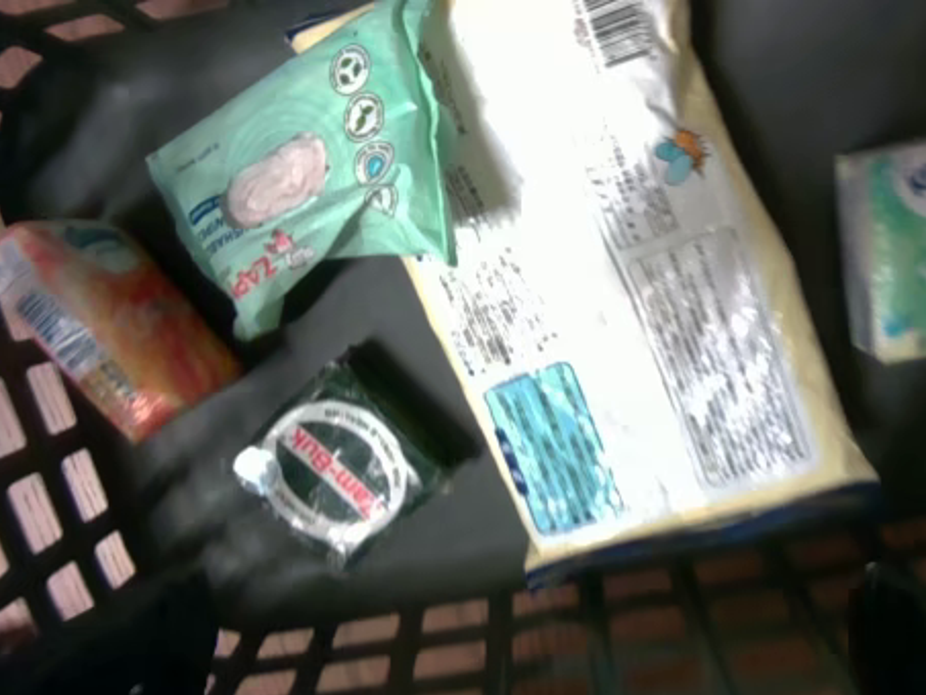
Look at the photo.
To put a marker next to the green wipes pack at (297, 180) on the side nearest the barcode at (68, 340), should it go on the right or left of the green wipes pack at (297, 180) in the photo? left
If the frame were rotated by one half-turn, where would the barcode at (68, 340) sit relative to the green wipes pack at (297, 180), right or left? right
Using the usual image convention with the origin at the top-left corner, which has a greater row index: the green wipes pack at (297, 180) or the barcode at (68, 340)? the barcode
Does dragging the dark basket at (687, 644) rightward take it away from the middle of the image? yes
